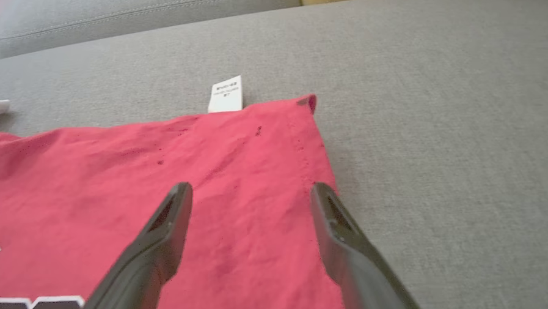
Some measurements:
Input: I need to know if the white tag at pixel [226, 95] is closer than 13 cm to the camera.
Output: No.
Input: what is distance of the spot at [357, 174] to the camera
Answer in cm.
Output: 19.6 cm.
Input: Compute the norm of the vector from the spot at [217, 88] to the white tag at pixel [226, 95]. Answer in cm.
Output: 1.6 cm.
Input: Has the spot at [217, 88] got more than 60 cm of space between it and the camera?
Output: No.
